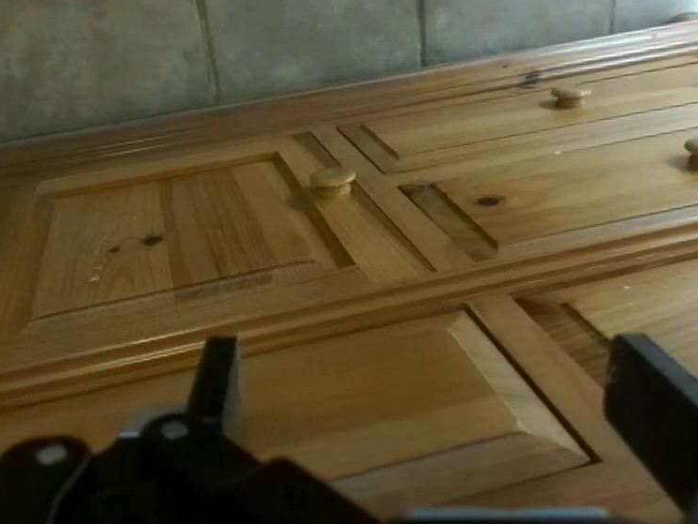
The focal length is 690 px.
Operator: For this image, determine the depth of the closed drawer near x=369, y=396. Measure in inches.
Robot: 15.6
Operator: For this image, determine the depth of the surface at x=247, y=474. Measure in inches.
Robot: 3.7
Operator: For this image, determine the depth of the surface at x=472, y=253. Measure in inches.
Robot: 20.2
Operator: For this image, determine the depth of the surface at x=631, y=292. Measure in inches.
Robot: 18.2
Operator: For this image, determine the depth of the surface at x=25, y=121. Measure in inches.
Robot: 33.1
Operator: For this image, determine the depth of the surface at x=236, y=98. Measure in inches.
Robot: 35.3
